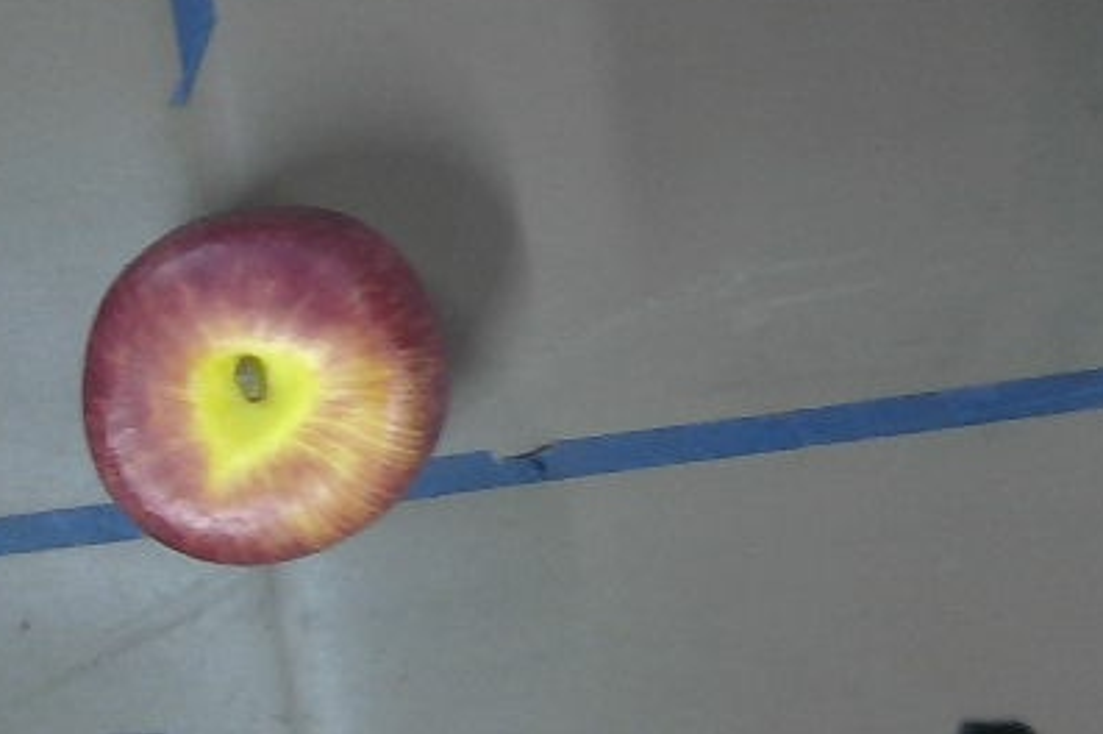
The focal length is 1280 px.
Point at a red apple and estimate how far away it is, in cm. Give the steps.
Pixel: (265, 373)
Edges: (84, 386), (445, 386)
Span in the image = 445 - 84 = 361 px
Real span ~ 7.1 cm
Distance from the camera = focal length * real span / span in the image = 1280 * 7.1 / 361 = 25.2 cm
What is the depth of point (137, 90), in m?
0.299
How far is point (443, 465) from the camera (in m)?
0.316
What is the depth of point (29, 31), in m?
0.297
